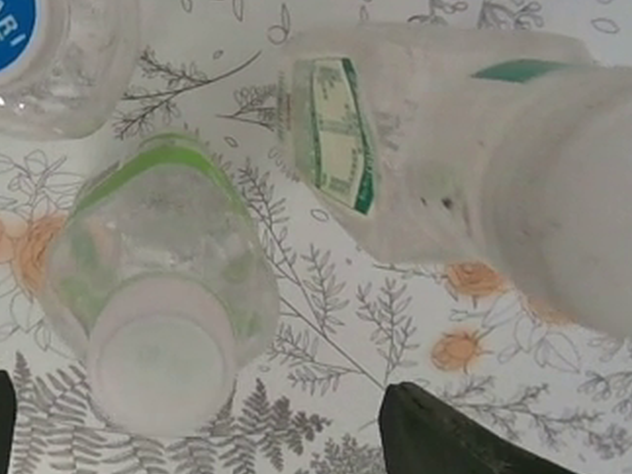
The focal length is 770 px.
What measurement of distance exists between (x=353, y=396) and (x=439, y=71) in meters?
0.20

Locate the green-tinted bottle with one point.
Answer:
(163, 247)

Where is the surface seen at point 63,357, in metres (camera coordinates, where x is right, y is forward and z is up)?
(-0.108, 0.316, -0.051)

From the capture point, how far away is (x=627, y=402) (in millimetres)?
373

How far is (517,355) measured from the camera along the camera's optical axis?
14.02 inches

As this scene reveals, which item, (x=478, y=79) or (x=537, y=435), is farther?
(x=537, y=435)

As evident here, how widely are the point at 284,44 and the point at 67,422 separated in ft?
0.60

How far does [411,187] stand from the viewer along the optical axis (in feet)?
0.56

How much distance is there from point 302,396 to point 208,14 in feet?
0.54

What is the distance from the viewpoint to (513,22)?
0.32 m

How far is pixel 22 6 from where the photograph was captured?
0.13 meters

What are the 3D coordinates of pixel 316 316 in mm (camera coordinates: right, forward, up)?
(-1, 333, -34)

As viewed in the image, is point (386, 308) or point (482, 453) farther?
point (386, 308)

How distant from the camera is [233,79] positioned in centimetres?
30.2

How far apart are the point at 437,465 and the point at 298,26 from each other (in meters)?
0.22

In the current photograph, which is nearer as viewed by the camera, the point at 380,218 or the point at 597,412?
the point at 380,218

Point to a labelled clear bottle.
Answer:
[496, 149]

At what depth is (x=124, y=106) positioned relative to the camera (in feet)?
0.97

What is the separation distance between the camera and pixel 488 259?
0.14 meters
